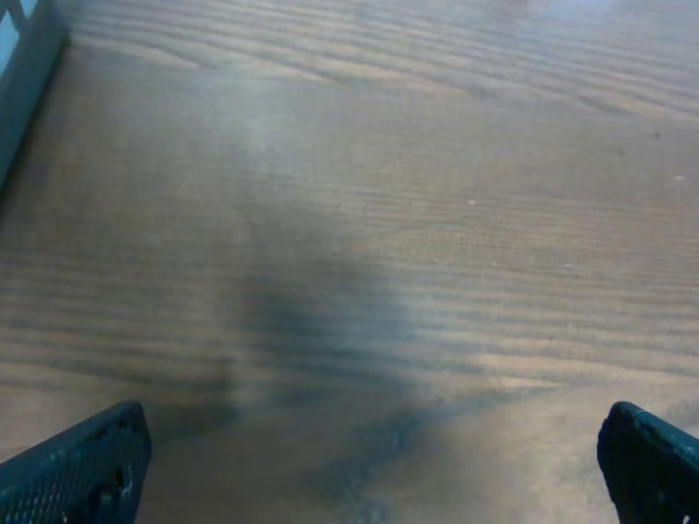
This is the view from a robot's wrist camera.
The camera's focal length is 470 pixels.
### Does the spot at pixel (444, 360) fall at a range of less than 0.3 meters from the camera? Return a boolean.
True

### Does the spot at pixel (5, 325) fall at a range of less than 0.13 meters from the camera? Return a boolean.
False

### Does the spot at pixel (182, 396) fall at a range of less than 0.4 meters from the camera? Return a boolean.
True

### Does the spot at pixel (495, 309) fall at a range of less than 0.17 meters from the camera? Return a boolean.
False

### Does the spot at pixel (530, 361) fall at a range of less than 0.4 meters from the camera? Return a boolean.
True

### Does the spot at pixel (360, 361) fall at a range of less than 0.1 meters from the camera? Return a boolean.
False

